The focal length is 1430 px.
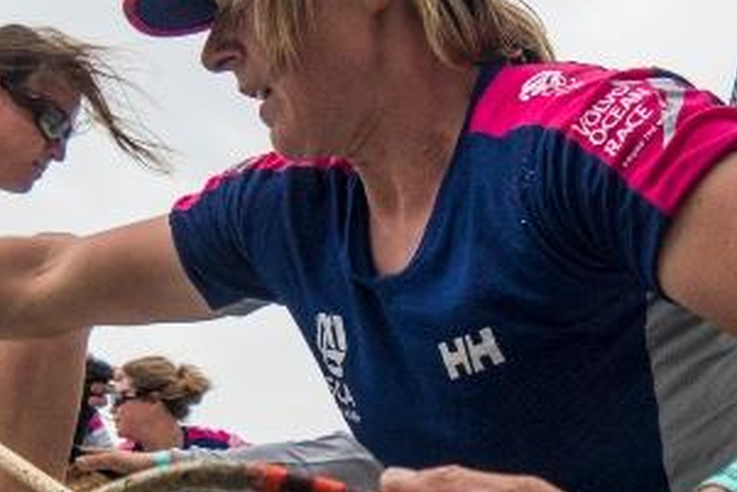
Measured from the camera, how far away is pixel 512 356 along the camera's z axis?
138cm

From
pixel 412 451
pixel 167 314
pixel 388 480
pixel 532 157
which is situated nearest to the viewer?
pixel 388 480

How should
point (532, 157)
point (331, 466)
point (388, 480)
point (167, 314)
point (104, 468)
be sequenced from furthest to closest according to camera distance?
point (331, 466) → point (104, 468) → point (167, 314) → point (532, 157) → point (388, 480)

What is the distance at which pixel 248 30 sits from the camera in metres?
1.69

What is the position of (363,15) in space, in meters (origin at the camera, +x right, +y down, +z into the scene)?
(-0.01, -0.26, 1.64)

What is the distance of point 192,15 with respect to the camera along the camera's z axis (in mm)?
1864

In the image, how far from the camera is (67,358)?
2370mm

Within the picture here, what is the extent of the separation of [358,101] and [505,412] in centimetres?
41

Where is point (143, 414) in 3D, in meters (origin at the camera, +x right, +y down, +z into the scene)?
(-0.82, 0.62, 5.25)

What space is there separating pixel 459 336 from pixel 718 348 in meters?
0.26

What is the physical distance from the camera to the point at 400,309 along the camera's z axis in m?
1.48

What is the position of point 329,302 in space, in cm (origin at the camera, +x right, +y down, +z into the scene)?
(-4, 6, 164)

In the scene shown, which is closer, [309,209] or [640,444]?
[640,444]

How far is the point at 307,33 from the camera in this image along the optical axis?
162 cm

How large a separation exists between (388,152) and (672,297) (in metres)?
0.54

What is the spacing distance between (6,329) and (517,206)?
995 mm

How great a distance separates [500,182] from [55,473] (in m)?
1.32

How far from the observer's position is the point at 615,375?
1.39 metres

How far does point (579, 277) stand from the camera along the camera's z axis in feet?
4.31

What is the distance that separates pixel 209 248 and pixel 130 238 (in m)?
0.18

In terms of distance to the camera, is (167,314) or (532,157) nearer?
(532,157)

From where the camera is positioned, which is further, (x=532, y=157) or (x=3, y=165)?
(x=3, y=165)

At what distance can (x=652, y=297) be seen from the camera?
1345mm
